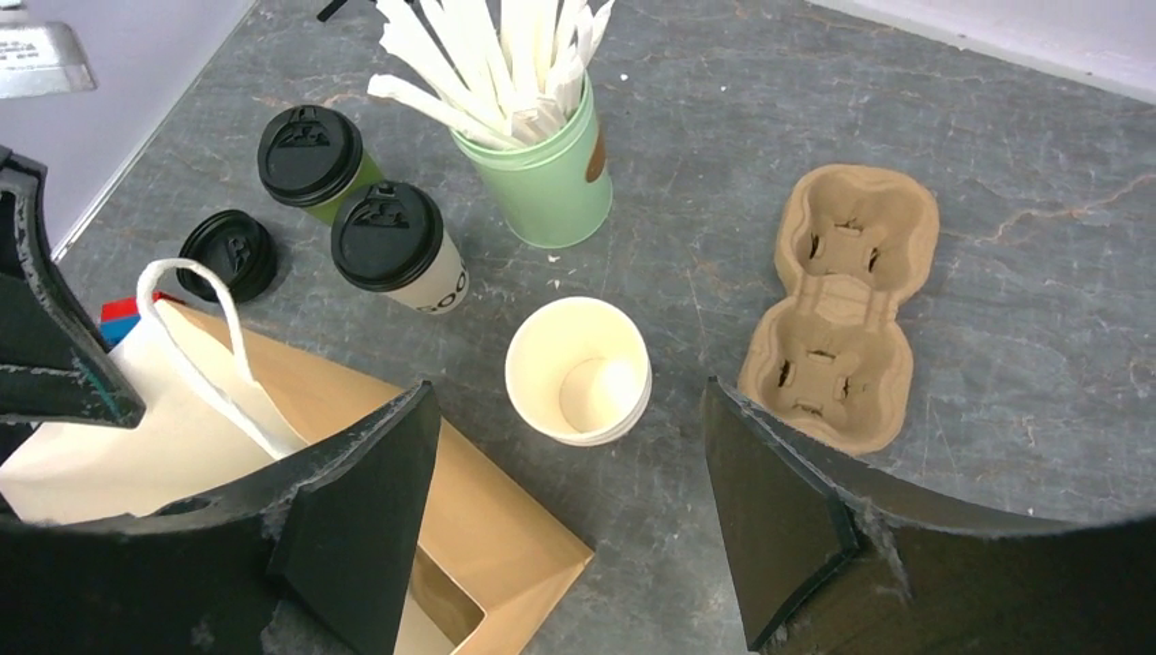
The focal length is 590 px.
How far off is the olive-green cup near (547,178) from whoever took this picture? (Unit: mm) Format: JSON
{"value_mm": 435}
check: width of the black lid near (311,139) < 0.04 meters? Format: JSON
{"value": false}
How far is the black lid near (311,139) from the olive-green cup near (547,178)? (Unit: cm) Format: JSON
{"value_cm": 21.0}
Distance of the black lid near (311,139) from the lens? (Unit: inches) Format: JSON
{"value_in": 19.2}
